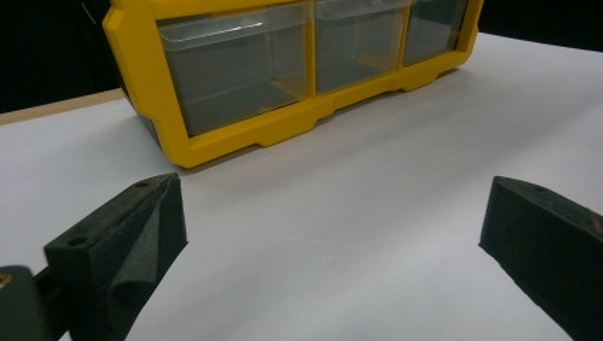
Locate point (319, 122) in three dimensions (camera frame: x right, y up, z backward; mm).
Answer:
(17, 47, -305)

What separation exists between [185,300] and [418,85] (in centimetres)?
33.2

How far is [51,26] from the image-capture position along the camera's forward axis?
1077 millimetres

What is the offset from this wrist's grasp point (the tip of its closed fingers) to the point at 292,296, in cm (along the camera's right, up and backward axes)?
(-1.4, -5.5, -4.1)

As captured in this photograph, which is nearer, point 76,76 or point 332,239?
point 332,239

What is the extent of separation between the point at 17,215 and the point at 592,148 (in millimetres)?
440

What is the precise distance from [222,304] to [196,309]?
1.2 cm

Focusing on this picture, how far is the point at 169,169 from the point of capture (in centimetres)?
24.5

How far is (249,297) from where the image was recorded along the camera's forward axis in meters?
0.154

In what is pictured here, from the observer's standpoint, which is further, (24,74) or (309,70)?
(24,74)

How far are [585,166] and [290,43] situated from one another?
24.7 centimetres

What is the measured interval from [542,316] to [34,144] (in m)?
0.398

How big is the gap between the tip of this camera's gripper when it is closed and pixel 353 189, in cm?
11.1

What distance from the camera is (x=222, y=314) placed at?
0.147 metres

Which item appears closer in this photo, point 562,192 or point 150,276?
point 150,276

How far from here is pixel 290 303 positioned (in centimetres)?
15.1

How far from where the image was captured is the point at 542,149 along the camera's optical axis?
0.256m

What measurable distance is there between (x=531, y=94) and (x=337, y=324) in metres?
0.354

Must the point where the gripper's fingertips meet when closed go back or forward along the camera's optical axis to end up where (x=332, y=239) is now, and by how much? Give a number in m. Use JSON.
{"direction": "forward", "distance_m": 0.070}

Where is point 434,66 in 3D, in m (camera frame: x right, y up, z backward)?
(0.157, 0.124, -0.364)

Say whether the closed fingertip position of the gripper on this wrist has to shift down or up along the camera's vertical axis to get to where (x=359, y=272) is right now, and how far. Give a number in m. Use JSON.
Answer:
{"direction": "down", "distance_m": 0.047}

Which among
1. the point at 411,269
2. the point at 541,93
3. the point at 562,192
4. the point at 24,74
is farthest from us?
the point at 24,74

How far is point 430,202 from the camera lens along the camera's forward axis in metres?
0.208

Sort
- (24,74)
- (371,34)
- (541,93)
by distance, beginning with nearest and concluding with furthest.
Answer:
(371,34) → (541,93) → (24,74)

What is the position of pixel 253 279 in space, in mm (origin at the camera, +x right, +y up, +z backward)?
(-25, -57, -163)

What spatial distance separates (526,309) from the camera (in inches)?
5.71

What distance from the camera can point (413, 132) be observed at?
285 millimetres
